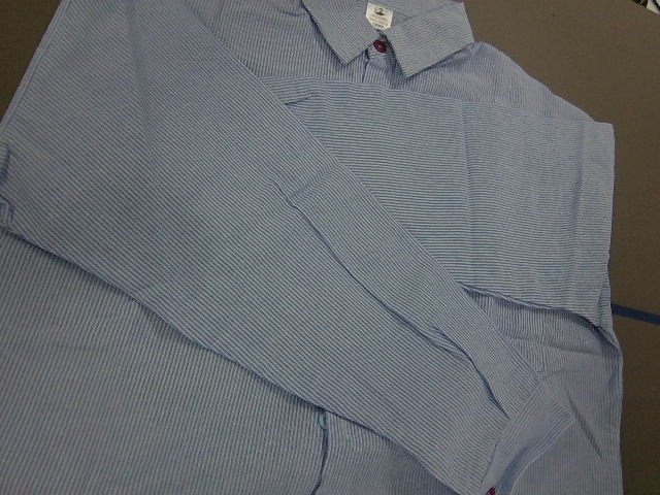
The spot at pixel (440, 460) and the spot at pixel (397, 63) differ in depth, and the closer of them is the spot at pixel (440, 460).
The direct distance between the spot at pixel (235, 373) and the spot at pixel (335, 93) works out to 24.3 cm.
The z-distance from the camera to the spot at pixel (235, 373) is 32.5 cm.
